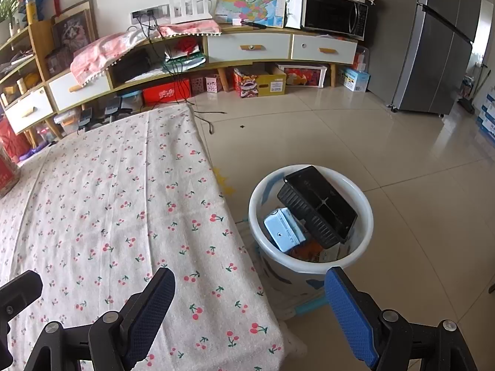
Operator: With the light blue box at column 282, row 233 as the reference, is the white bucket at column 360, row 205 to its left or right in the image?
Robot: right
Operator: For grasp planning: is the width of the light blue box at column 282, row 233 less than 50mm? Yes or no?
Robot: yes
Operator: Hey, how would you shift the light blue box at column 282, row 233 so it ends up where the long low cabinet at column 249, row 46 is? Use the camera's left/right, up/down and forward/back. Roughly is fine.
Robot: left 45mm / up 902mm / forward 719mm
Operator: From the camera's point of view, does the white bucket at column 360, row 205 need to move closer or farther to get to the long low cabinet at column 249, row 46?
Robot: farther
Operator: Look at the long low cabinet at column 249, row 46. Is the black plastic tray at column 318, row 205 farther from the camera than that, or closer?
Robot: closer
